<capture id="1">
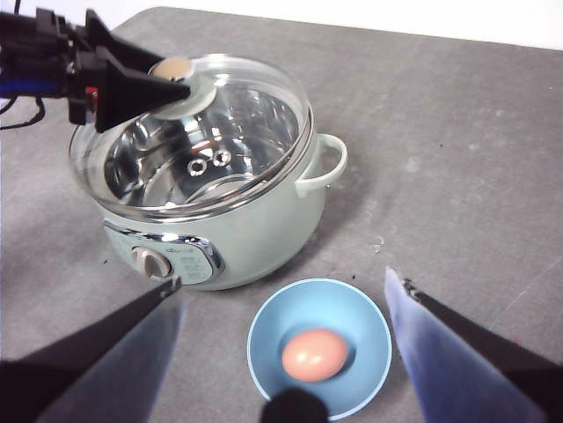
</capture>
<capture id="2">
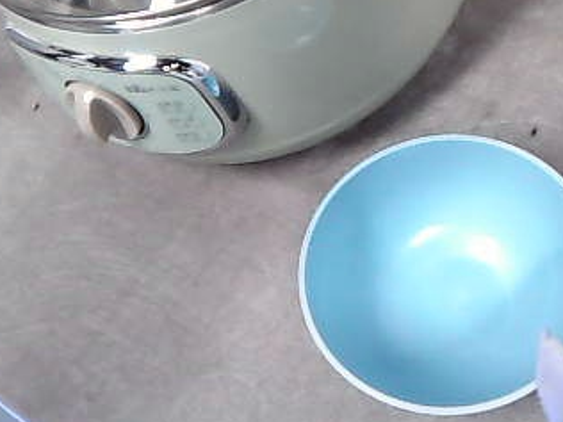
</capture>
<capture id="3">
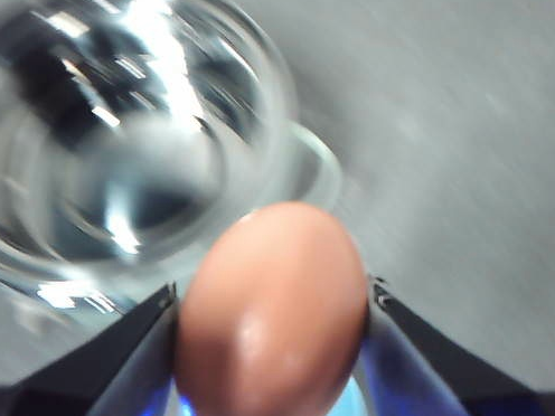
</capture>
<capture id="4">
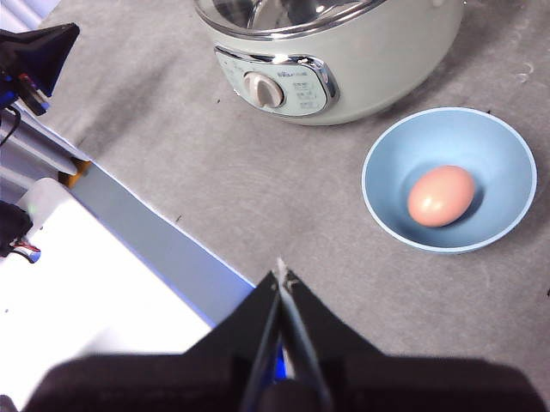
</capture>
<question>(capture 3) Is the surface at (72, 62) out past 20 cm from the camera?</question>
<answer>Yes.</answer>
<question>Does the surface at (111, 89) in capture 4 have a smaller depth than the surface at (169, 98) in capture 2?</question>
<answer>No.</answer>
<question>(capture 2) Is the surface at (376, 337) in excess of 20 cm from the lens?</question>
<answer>Yes.</answer>
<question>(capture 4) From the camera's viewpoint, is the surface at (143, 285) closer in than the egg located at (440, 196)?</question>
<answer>No.</answer>
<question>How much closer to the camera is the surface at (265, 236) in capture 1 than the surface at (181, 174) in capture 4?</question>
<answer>8.6 cm.</answer>
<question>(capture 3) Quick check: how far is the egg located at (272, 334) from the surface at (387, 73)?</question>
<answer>42.6 cm.</answer>
